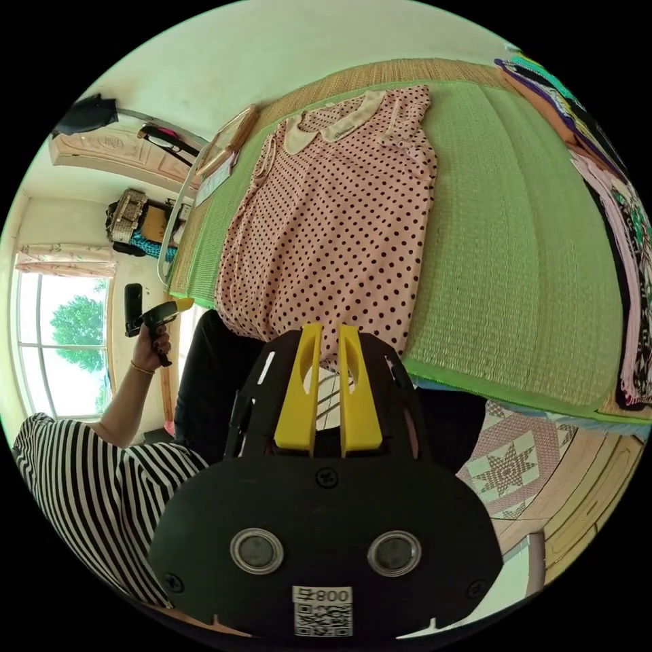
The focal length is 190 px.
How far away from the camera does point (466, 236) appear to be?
18.8 centimetres

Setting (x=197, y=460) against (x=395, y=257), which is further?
(x=197, y=460)

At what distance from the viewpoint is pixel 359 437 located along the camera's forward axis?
0.061 metres

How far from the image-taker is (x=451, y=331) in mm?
196

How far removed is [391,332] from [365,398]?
0.163m

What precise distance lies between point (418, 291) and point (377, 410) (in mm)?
193

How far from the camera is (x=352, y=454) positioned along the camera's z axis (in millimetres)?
59

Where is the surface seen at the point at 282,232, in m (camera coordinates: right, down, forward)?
(-0.087, -0.183, 0.321)

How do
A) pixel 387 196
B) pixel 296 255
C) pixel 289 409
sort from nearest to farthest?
pixel 289 409 < pixel 387 196 < pixel 296 255

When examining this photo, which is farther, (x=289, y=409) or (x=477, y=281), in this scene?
(x=477, y=281)

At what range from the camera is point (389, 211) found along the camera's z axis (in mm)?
230

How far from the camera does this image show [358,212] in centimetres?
26.3

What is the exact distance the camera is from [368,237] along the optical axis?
0.249 meters

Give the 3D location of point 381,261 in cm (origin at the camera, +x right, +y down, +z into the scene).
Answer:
(6.8, -9.1, 23.3)

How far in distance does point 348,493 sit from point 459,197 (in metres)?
0.324

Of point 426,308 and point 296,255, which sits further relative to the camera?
point 296,255

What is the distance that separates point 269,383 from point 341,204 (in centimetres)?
30.2

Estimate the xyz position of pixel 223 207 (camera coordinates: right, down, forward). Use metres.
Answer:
(-0.366, -0.424, 0.512)

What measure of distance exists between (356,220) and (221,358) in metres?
0.399

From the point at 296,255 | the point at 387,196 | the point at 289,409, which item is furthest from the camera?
the point at 296,255

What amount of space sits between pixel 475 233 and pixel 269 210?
0.408m

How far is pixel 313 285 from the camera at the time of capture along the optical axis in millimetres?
283

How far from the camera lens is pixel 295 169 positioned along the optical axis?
0.341m
